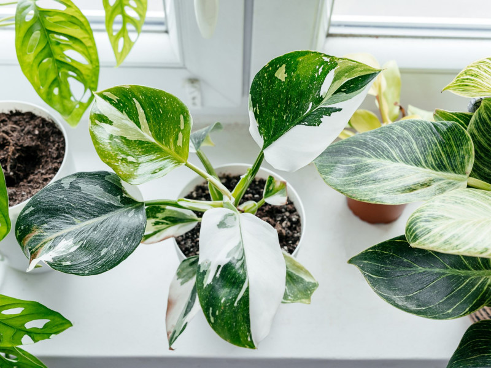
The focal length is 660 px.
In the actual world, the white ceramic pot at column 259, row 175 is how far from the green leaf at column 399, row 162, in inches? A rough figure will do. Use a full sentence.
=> The white ceramic pot at column 259, row 175 and the green leaf at column 399, row 162 are 9 in apart.
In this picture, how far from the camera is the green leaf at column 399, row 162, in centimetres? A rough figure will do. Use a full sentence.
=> The camera is separated from the green leaf at column 399, row 162 by 58 cm.
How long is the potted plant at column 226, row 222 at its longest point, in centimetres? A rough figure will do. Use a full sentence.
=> The longest visible dimension of the potted plant at column 226, row 222 is 34 cm.
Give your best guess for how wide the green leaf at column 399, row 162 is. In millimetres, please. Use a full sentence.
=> The breadth of the green leaf at column 399, row 162 is about 71 mm.
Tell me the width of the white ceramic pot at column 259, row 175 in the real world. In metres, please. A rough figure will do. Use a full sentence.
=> Side to side, the width of the white ceramic pot at column 259, row 175 is about 0.13 m.
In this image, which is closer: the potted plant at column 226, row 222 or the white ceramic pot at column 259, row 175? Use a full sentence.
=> Comparing the potted plant at column 226, row 222 and the white ceramic pot at column 259, row 175, the smaller distance from the camera belongs to the potted plant.
